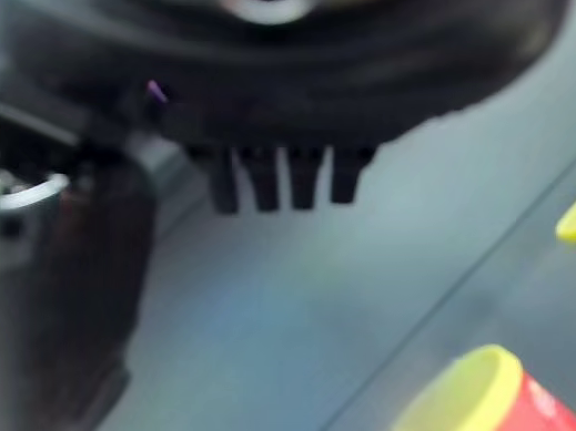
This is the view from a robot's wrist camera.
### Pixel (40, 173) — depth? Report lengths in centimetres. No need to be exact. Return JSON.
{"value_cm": 7}

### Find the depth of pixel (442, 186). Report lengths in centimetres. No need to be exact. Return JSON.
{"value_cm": 36}

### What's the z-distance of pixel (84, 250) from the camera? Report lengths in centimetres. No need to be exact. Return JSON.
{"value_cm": 7}

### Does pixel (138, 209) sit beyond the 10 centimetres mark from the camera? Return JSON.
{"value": false}

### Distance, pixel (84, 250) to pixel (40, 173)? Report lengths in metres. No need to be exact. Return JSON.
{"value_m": 0.02}

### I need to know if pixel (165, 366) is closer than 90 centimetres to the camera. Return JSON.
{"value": true}

